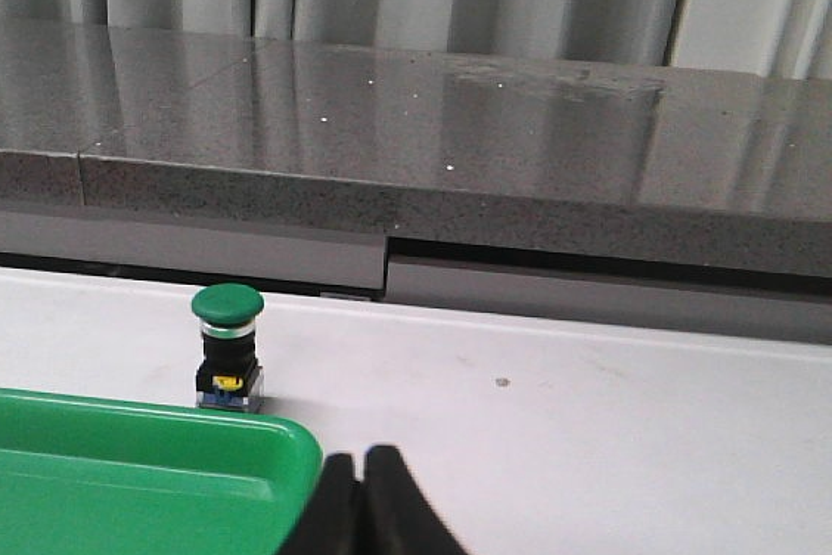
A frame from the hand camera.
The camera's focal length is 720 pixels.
<question>Tell me the gap between the fingertips and the green tray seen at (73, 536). Answer in centimeters.</question>
<answer>26.5</answer>
